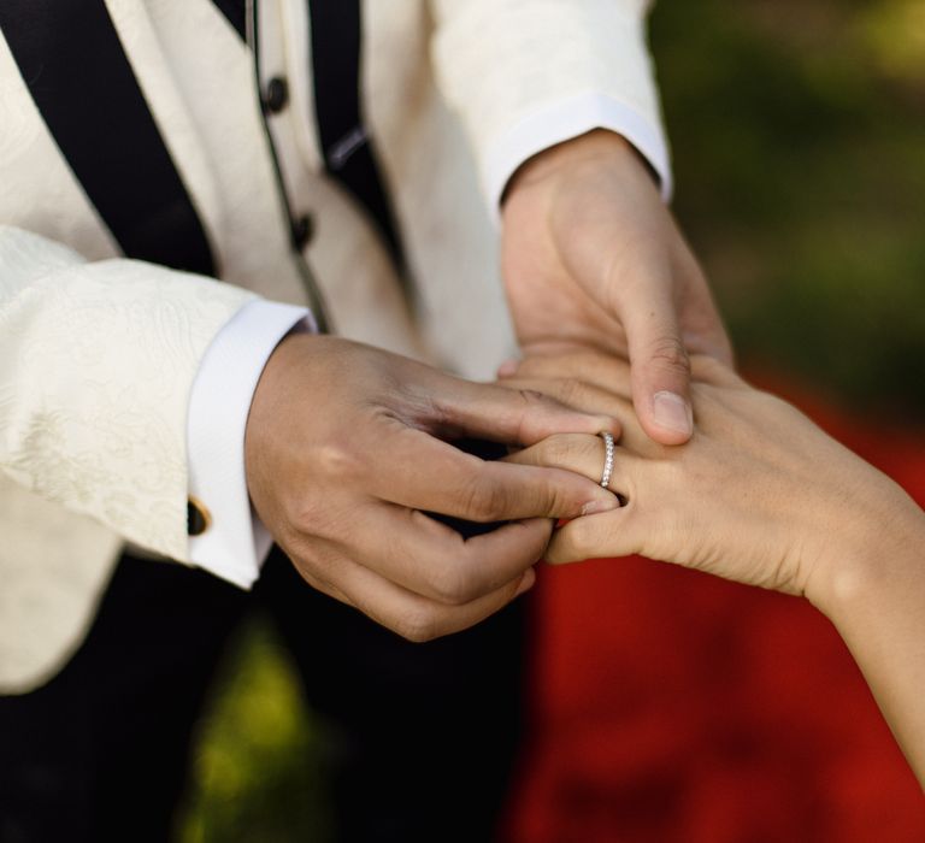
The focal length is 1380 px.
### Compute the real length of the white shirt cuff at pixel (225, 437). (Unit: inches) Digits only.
3.5

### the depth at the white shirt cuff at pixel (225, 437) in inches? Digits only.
17.6

